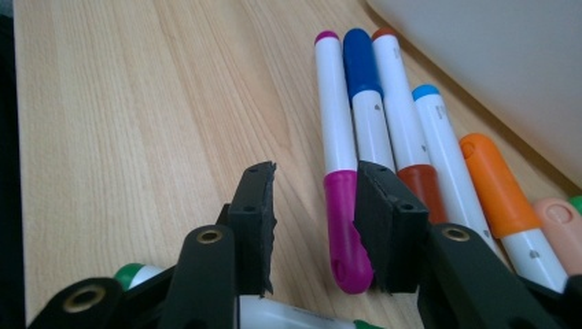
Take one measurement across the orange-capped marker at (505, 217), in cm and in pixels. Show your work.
Real size: about 1.7 cm
Opposite edges: (490, 227), (529, 204)
Apparent size = sqrt((529 - 490)^2 + (227 - 204)^2) = 45 px
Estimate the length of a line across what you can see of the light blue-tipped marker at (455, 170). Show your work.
Real size: about 1.3 cm
Opposite edges: (438, 177), (465, 167)
Apparent size = sqrt((465 - 438)^2 + (177 - 167)^2) = 29 px
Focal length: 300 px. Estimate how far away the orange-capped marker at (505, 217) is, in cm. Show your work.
Depth = focal length * real size / apparent size = 300 * 1.7 / 45 = 11.3 cm
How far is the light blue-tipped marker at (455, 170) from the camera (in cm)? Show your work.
Depth = focal length * real size / apparent size = 300 * 1.3 / 29 = 13.4 cm
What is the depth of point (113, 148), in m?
0.14
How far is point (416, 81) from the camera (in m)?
0.17
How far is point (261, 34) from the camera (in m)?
0.18
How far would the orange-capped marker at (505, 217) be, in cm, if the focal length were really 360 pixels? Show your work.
Depth = focal length * real size / apparent size = 360 * 1.7 / 45 = 13.6 cm
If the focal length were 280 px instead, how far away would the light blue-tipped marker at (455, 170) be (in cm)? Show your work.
Depth = focal length * real size / apparent size = 280 * 1.3 / 29 = 12.6 cm
